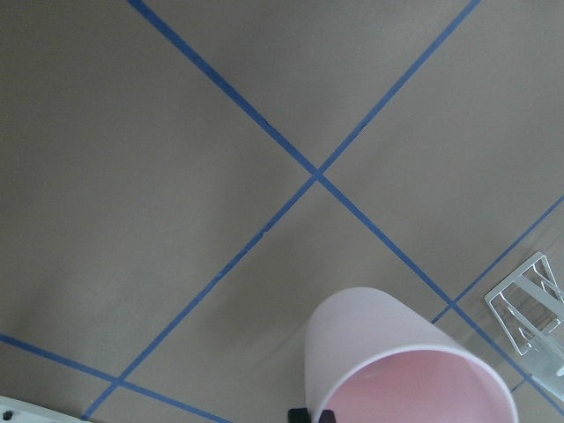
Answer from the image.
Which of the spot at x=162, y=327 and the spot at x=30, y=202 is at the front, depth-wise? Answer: the spot at x=30, y=202
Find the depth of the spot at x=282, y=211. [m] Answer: 0.534 m
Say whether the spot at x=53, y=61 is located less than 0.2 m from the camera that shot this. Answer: no
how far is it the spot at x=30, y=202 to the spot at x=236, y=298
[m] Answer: 0.277 m
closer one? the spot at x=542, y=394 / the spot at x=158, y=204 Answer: the spot at x=158, y=204
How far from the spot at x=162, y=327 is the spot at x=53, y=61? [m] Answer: 0.343 m
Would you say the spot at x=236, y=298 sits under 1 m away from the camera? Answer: yes
